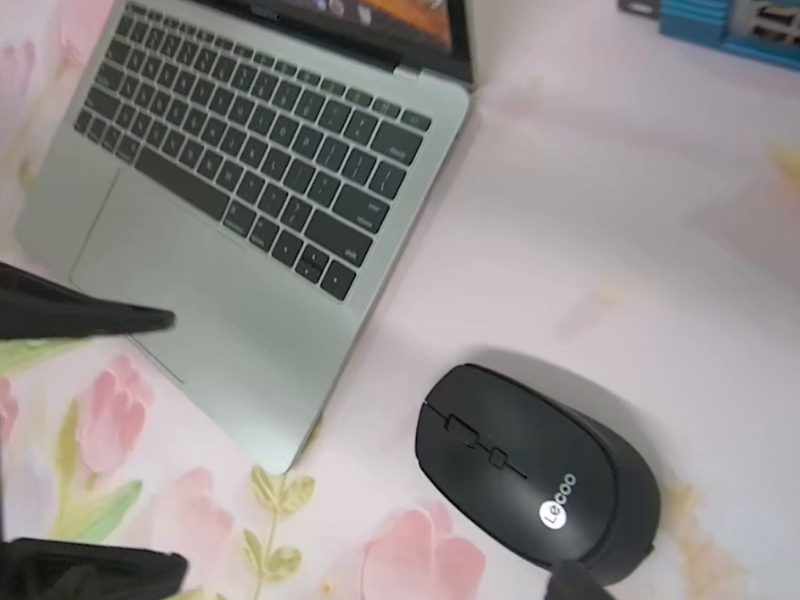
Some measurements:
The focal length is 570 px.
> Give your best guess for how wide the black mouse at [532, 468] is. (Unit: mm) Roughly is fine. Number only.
58
